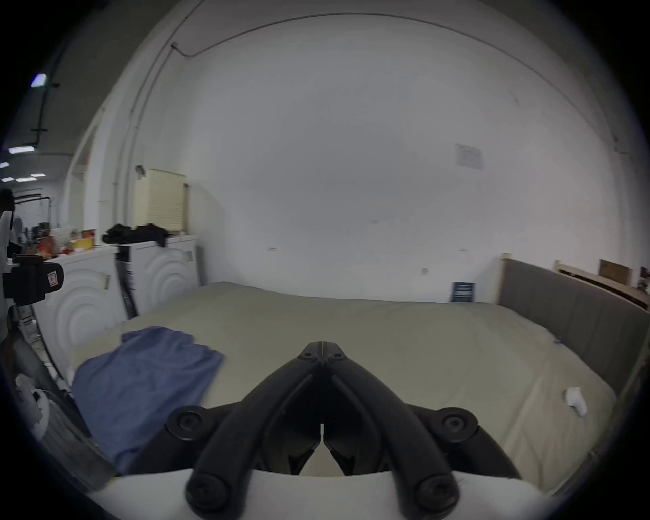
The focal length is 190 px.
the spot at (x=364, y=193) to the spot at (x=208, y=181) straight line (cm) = 117.6
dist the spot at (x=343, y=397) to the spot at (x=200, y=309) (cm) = 99.2
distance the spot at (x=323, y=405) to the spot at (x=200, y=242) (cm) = 162.3
